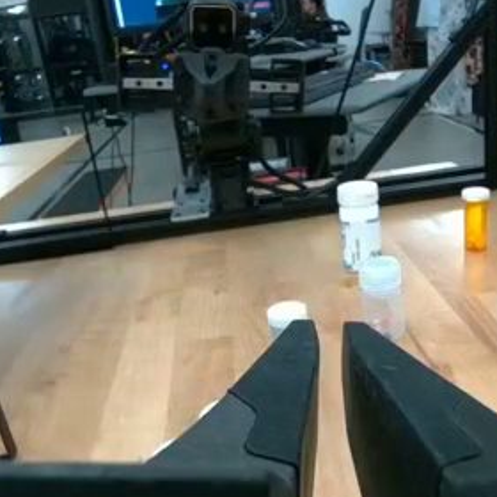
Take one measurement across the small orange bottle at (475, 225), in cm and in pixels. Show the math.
True size ≈ 6.6 cm
Endpoints: (475, 187), (475, 251)
Size in pixels = 251 - 187 = 64 px
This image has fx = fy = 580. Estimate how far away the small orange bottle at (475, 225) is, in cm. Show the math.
Distance from the camera = focal length * true size / size in pixels = 580 * 6.6 / 64 = 59.8 cm
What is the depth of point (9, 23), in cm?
409.6
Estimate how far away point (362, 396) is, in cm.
8.6
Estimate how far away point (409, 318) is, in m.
0.48
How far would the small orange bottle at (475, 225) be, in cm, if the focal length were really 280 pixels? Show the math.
Distance from the camera = focal length * true size / size in pixels = 280 * 6.6 / 64 = 28.9 cm
